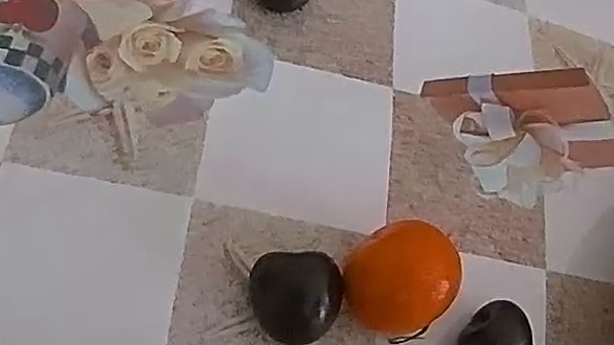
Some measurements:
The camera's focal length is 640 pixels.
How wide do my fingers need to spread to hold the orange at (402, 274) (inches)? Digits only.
1.4
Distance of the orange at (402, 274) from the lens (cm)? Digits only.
17.8
